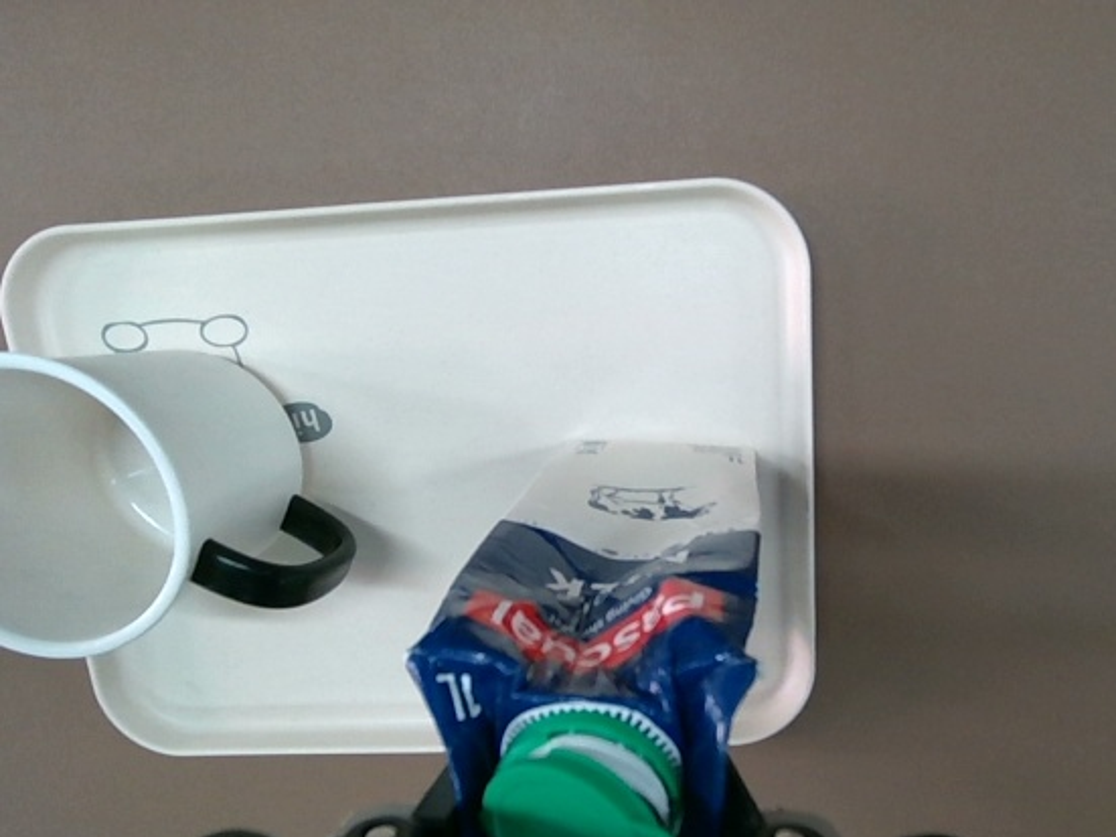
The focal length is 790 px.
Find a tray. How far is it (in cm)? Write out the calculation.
Location: (438, 339)
Edges: (402, 203), (417, 750)
Apparent size = sqrt((417 - 402)**2 + (750 - 203)**2) = 547 px
Real size ~ 22.4 cm
Depth = focal length * real size / apparent size = 790 * 22.4 / 547 = 32.4 cm
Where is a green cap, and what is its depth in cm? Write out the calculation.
Location: (582, 791)
Edges: (483, 816), (677, 816)
Apparent size = 677 - 483 = 194 px
Real size ~ 2.9 cm
Depth = focal length * real size / apparent size = 790 * 2.9 / 194 = 11.8 cm
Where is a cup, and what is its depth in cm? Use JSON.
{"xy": [142, 495], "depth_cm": 31.7}
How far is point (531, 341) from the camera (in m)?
0.301
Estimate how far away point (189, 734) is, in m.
0.344
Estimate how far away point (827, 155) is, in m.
0.282
